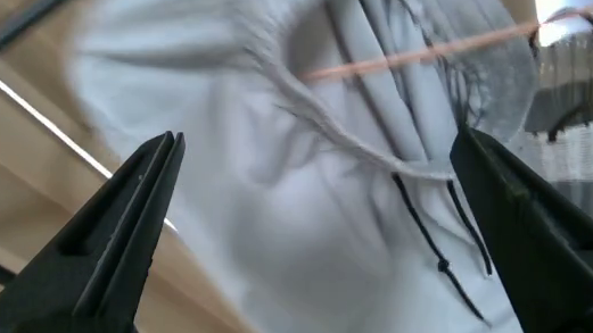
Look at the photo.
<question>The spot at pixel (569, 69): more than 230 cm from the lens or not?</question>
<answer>No</answer>
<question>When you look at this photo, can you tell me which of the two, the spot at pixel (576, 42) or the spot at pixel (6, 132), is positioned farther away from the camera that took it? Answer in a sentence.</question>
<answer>When the spot at pixel (576, 42) and the spot at pixel (6, 132) are compared by camera distance, the farther is the spot at pixel (576, 42).</answer>
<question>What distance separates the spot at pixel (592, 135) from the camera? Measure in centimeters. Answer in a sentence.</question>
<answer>Seen from the camera, the spot at pixel (592, 135) lies at a depth of 71.0 cm.</answer>
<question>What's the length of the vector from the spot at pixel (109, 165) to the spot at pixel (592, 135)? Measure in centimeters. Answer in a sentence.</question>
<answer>From the spot at pixel (109, 165) to the spot at pixel (592, 135) it is 92.0 cm.</answer>
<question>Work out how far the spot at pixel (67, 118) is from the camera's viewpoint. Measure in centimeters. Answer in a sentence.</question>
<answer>From where the picture was taken, the spot at pixel (67, 118) is about 65.4 cm away.</answer>
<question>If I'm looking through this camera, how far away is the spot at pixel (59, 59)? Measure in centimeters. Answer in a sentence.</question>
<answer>The spot at pixel (59, 59) appears at a camera distance of 66.0 cm.</answer>
